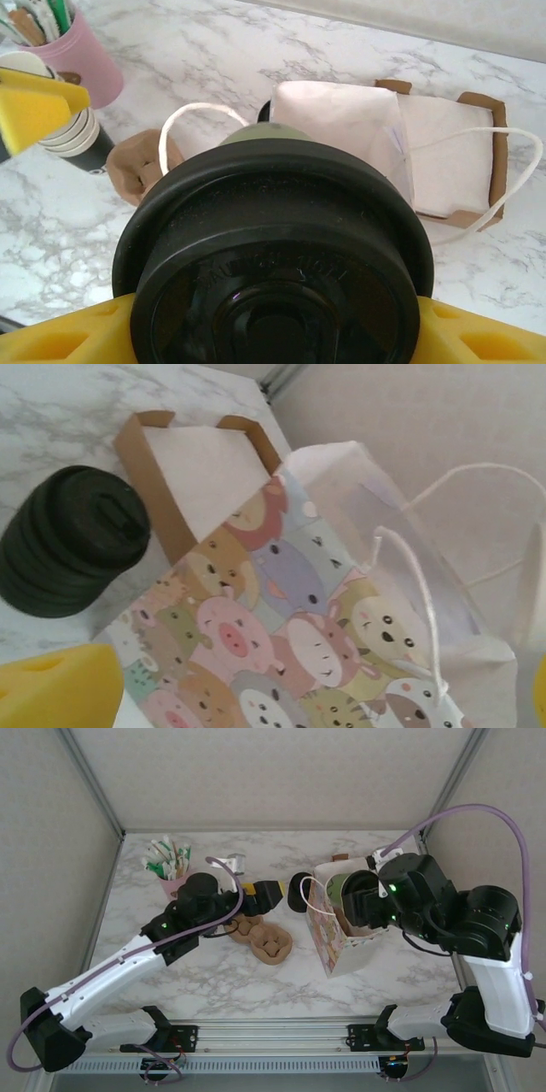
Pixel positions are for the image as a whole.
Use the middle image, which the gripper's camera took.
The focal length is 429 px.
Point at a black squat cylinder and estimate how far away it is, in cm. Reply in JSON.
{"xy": [69, 539], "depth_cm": 29.4}
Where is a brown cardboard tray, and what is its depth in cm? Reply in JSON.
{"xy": [152, 495], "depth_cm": 46.9}
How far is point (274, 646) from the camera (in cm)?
27.1
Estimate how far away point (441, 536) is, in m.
0.712
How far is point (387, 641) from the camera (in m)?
0.239
